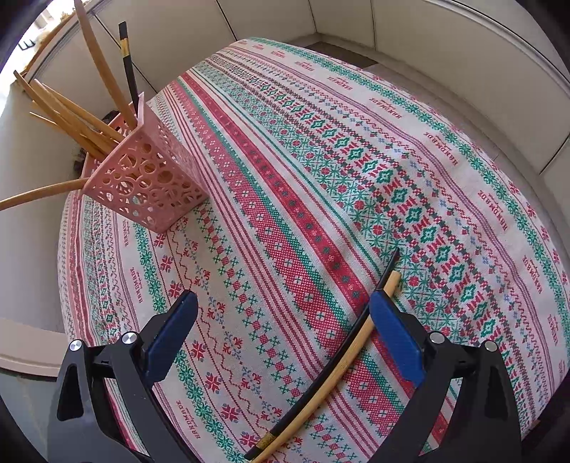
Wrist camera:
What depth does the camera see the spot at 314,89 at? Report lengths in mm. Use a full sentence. The camera sees the spot at 314,89 at a depth of 211 millimetres.
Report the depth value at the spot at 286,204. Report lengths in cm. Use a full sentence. The estimated depth of the spot at 286,204 from the camera is 16.5 centimetres.
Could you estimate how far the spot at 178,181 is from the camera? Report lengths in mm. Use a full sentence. The spot at 178,181 has a depth from the camera of 161 millimetres.
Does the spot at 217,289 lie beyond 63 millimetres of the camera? Yes.
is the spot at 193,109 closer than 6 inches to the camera No.
